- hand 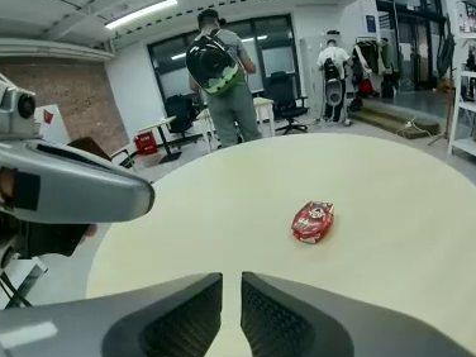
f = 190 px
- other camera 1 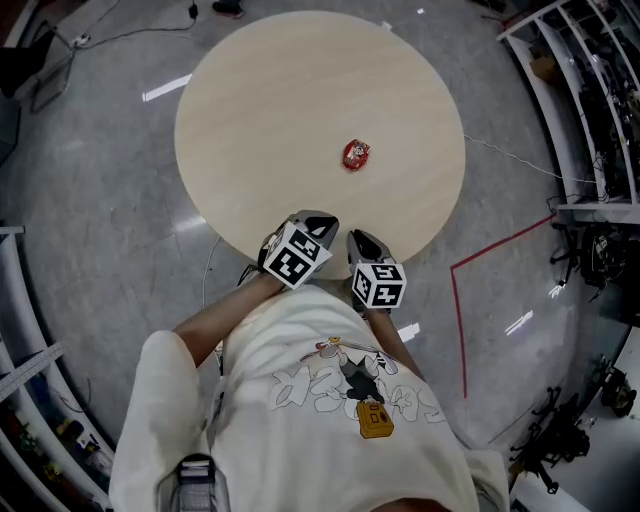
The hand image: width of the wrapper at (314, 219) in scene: 0.07 m.
